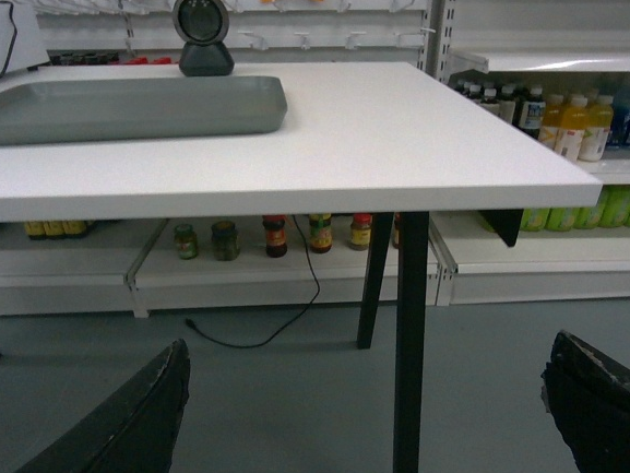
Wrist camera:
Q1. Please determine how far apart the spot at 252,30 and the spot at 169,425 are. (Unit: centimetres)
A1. 147.4cm

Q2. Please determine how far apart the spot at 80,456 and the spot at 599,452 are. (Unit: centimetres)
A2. 9.1cm

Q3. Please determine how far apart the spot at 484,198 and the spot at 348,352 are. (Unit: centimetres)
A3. 92.4cm

